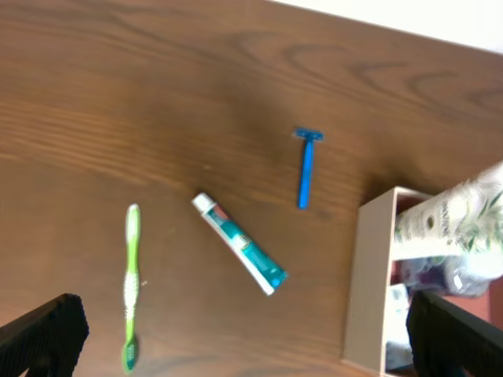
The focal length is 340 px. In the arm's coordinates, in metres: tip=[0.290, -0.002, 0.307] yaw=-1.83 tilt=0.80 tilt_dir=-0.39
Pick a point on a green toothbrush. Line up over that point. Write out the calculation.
Green toothbrush: at (129, 351)
Spot straight below the gripper: (197, 307)
Offset right in the picture: about -0.071 m
Offset up in the picture: about -0.046 m
Picture right, in the arm's axes = (cos(yaw), sin(yaw)) = (cos(-1.83), sin(-1.83)) = (-0.256, -0.967)
Picture up, in the arm's axes = (-sin(yaw), cos(yaw)) = (0.967, -0.256)
Move = offset right * picture right + offset up * picture up = -0.071 * (-0.256, -0.967) + (-0.046) * (0.967, -0.256) = (-0.026, 0.080) m
New position = tip + move = (0.290, -0.002) + (-0.026, 0.080) = (0.264, 0.078) m
Distance to move = sqrt((-0.026)^2 + 0.080^2) = 0.084 m
Lined up before moving (within 0.02 m)? 0.084 >= 0.02, so no
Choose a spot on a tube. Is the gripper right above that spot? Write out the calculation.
Tube: at (269, 275)
Spot straight below the gripper: (197, 307)
Offset right in the picture: about 0.082 m
Offset up in the picture: about 0.036 m
Picture right, in the arm's axes = (cos(yaw), sin(yaw)) = (cos(-1.83), sin(-1.83)) = (-0.256, -0.967)
Picture up, in the arm's axes = (-sin(yaw), cos(yaw)) = (0.967, -0.256)
Move = offset right * picture right + offset up * picture up = 0.082 * (-0.256, -0.967) + 0.036 * (0.967, -0.256) = (0.014, -0.089) m
New position = tip + move = (0.290, -0.002) + (0.014, -0.089) = (0.304, -0.091) m
Distance to move = sqrt(0.014^2 + (-0.089)^2) = 0.090 m
Lined up (within 0.02 m)? 0.090 >= 0.02, so no
